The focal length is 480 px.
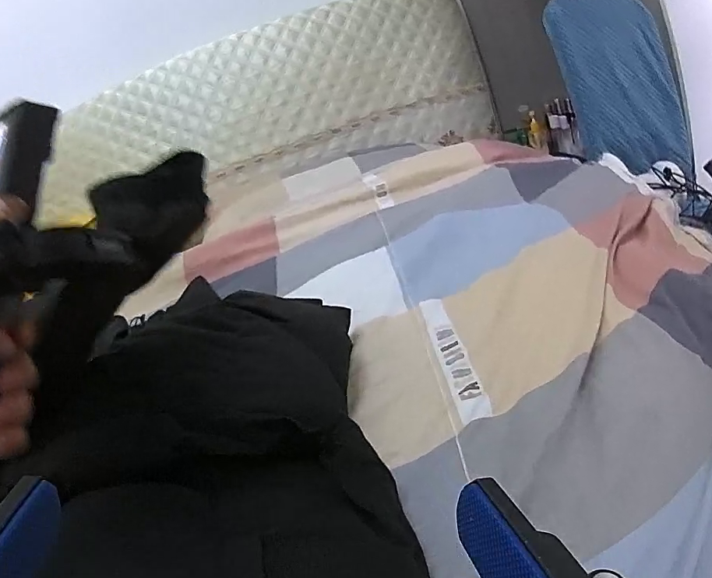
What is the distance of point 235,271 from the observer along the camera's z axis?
0.816 m

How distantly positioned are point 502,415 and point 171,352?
26.5cm

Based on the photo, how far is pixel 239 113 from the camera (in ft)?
3.860

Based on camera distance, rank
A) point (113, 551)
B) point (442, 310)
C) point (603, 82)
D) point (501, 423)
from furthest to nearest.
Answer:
point (603, 82) > point (442, 310) > point (501, 423) > point (113, 551)

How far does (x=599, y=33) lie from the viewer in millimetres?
853

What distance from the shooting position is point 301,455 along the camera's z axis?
0.331m

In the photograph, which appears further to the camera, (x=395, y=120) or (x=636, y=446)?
(x=395, y=120)

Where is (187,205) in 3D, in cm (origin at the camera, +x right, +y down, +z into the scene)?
(-11.5, -6.0, 31.5)

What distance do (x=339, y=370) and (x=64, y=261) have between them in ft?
0.827

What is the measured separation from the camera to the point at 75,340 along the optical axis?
0.878ft

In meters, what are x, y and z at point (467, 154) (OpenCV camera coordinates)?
(0.238, -0.277, 0.947)

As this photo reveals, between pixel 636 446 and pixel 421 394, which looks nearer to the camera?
pixel 636 446

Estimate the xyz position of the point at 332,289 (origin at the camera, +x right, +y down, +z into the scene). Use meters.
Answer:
(-0.032, 0.000, 0.643)

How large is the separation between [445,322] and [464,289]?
0.224 ft

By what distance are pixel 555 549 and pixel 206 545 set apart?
246mm

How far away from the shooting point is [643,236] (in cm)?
51.8

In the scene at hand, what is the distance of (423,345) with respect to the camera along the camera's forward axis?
489 mm

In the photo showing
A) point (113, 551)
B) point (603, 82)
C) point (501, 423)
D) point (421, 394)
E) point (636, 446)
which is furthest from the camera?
point (603, 82)

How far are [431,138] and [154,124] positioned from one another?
74.7cm

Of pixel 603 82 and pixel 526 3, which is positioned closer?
pixel 603 82

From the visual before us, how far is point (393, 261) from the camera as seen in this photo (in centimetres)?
65.3

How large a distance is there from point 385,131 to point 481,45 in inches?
16.01

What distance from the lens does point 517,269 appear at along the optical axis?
1.822 ft
